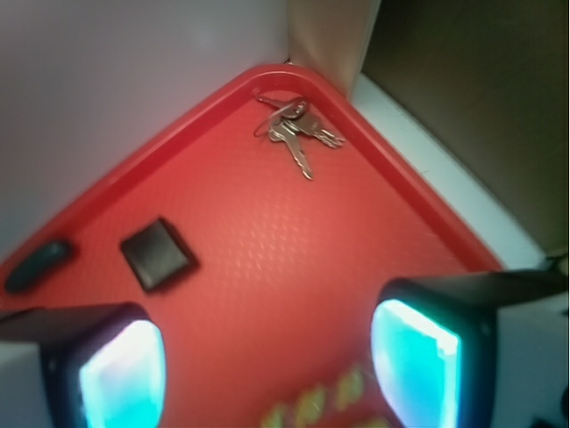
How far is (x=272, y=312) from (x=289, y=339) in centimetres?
2.3

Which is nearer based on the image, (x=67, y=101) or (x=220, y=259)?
(x=67, y=101)

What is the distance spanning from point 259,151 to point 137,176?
0.349ft

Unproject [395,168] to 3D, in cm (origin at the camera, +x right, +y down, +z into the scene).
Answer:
(9.6, -3.9, 22.4)

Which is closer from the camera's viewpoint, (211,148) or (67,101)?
(67,101)

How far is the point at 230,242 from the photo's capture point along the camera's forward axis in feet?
0.77

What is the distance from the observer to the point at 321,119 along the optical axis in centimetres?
25.1

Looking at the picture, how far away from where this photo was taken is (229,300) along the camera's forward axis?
22.6cm

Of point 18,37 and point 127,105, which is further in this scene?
point 127,105

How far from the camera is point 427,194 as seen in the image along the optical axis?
0.22m

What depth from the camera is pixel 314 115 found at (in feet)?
0.83

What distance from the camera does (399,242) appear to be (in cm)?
22.5

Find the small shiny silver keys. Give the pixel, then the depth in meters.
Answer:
(296, 126), 0.245 meters

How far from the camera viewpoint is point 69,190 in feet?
0.76

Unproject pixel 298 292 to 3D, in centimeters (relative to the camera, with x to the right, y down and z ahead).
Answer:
(2.1, 5.6, 22.3)

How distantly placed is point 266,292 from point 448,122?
0.637 ft

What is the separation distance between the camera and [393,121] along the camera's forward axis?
9.93 inches

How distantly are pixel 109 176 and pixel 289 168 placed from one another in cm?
15.0
